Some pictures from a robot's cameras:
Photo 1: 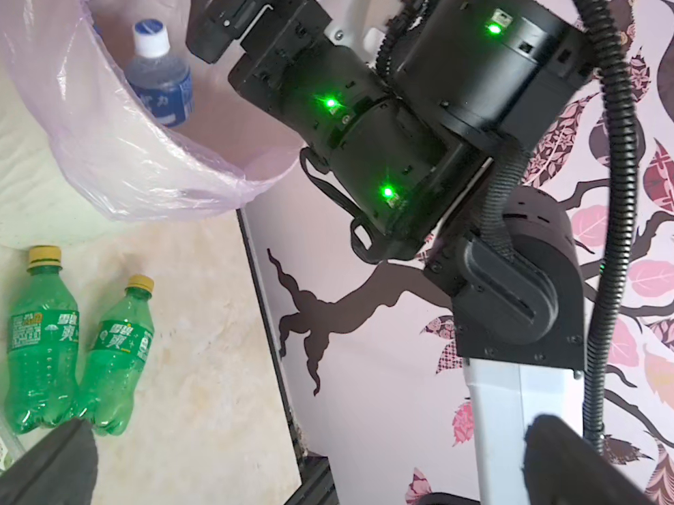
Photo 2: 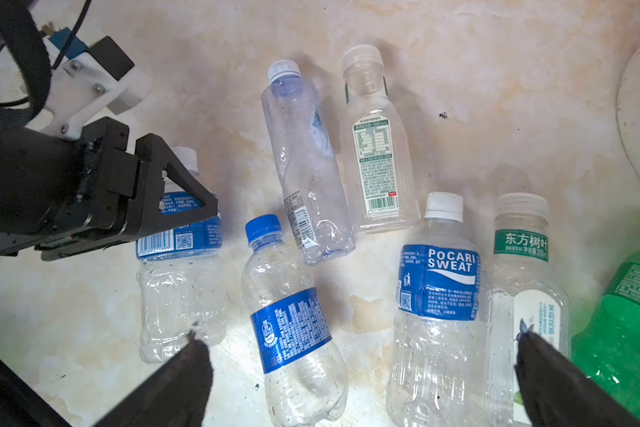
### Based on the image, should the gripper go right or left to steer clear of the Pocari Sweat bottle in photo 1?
right

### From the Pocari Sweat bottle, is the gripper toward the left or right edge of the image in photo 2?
left

